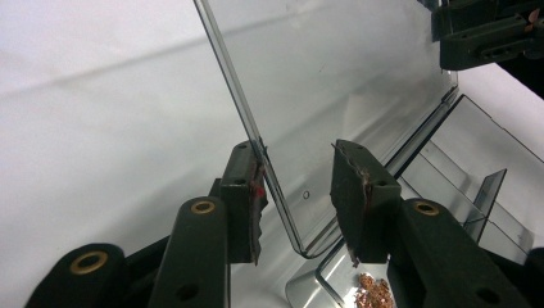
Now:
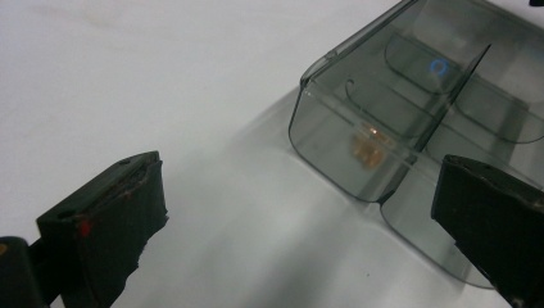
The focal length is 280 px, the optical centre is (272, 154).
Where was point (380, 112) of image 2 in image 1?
hidden
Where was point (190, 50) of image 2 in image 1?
[177, 135]
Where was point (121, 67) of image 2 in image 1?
[83, 155]
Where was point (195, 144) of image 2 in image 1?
hidden
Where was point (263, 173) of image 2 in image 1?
out of view
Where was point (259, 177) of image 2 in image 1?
out of view
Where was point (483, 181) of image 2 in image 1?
on the gripper
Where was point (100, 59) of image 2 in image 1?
[57, 141]
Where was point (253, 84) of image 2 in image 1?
hidden
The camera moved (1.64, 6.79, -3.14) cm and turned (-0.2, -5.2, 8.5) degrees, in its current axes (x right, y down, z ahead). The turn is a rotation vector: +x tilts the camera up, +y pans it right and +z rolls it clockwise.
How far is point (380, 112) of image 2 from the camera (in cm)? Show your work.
Match in image 1: hidden, so can't triangulate
Depth by eye ~ 18.8 cm
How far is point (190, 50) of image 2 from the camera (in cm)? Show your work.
Match in image 1: (177, 135)
Lens distortion: small
Without the rotation = (177, 135) rotated by (0.2, 5.2, -8.5) degrees = (203, 147)
Shift in y = 147 - 50 = 97 px
Pixels from centre = 147 - 154 = -7 px
Depth = (focal length * move down - pixels from centre * move ahead) / shift = (280 * 6.79 - (-7) * (-3.14)) / 97 = (1901.2 - 21.98) / 97 = 1879.22 / 97 = 19.4 cm
